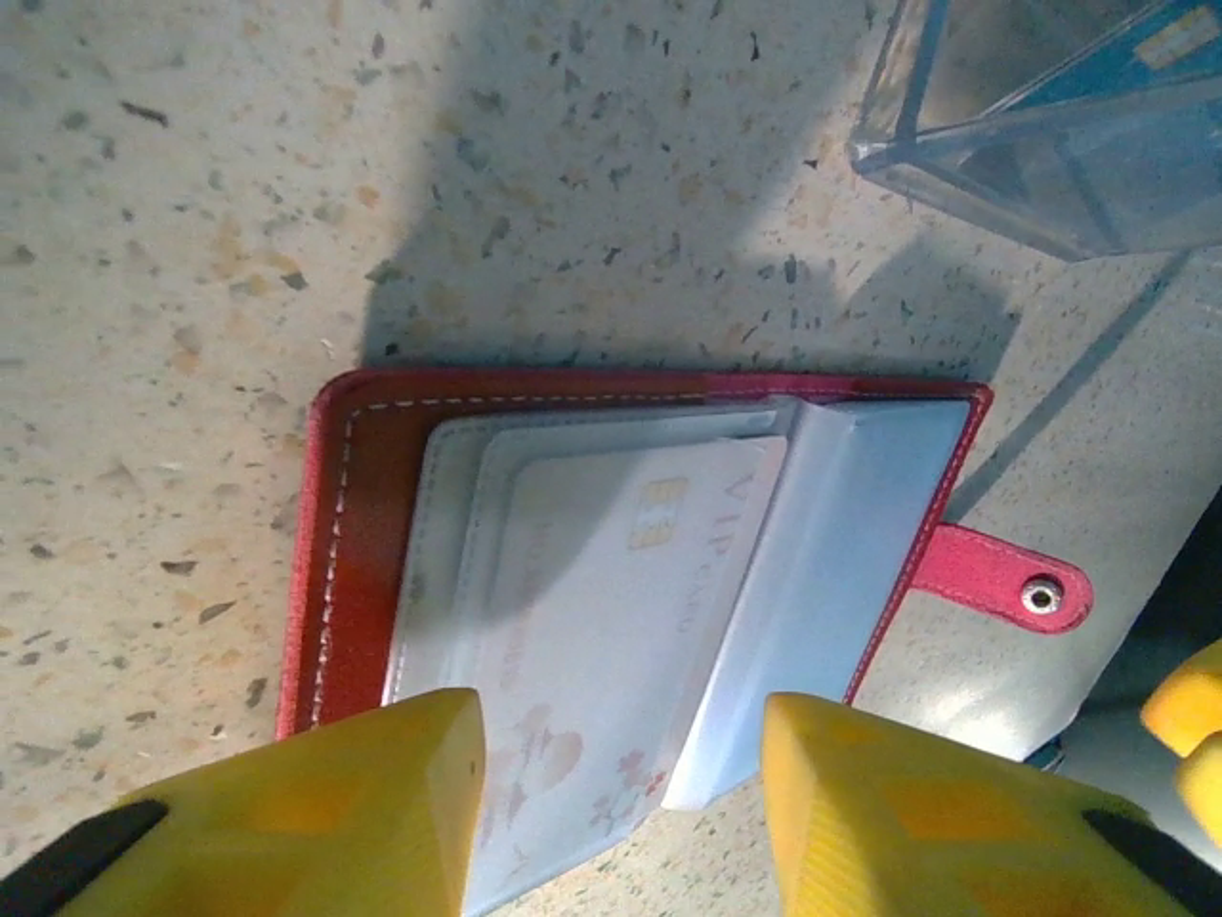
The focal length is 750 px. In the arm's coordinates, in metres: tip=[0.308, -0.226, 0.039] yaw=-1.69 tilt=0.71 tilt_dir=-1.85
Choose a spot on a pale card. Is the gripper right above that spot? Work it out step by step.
Pale card: pixel (611, 574)
Going straight down, the gripper lands at: (535, 643)
Error right in the image ≈ 0.014 m
Error up in the image ≈ 0.005 m
Image right, in the arm's axes = (cos(yaw), sin(yaw)) = (cos(-1.69), sin(-1.69)) = (-0.119, -0.993)
Image up, in the arm's axes = (-sin(yaw), cos(yaw)) = (0.993, -0.119)
Move = error right · image right + error up · image up = 0.014 · (-0.119, -0.993) + 0.005 · (0.993, -0.119) = (0.003, -0.014) m
Goal = tip + move = (0.308, -0.226) + (0.003, -0.014) = (0.311, -0.240) m
Length of the move = √(0.003² + (-0.014)²) = 0.014 m
Lined up (within 0.02 m)? 0.014 < 0.02, so yes
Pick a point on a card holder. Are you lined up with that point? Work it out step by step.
Card holder: pixel (363, 535)
Going straight down, the gripper lands at: (535, 643)
Error right in the image ≈ -0.019 m
Error up in the image ≈ 0.028 m
Image right, in the arm's axes = (cos(yaw), sin(yaw)) = (cos(-1.69), sin(-1.69)) = (-0.119, -0.993)
Image up, in the arm's axes = (-sin(yaw), cos(yaw)) = (0.993, -0.119)
Move = error right · image right + error up · image up = -0.019 · (-0.119, -0.993) + 0.028 · (0.993, -0.119) = (0.030, 0.016) m
Goal = tip + move = (0.308, -0.226) + (0.030, 0.016) = (0.338, -0.210) m
Length of the move = √(0.030² + 0.016²) = 0.034 m
Lined up (within 0.02 m)? 0.034 ≥ 0.02, so no
